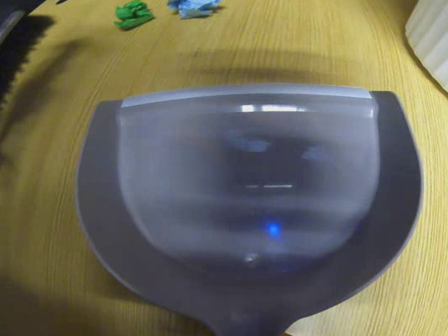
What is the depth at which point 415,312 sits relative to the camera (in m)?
0.111

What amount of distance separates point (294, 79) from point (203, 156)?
106mm

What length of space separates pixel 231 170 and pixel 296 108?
2.52 inches

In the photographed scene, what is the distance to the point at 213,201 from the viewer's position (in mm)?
152

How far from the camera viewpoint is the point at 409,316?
0.364 feet

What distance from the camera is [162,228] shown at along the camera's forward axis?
0.488ft

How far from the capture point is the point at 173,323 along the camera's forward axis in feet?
0.436

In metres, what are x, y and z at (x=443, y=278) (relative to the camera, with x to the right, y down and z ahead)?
(0.169, 0.079, 0.117)

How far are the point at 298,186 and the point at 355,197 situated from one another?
0.038 metres

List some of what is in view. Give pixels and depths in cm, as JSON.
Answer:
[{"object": "dustpan", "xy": [251, 187], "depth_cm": 15.2}]

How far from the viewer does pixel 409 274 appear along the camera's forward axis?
0.124 m

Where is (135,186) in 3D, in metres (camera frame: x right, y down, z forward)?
(-0.058, 0.011, 0.159)

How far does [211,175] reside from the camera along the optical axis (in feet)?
0.515

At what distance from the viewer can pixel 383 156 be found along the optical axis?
0.478ft

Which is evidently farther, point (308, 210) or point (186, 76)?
point (186, 76)

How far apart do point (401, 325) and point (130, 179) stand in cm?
22.6
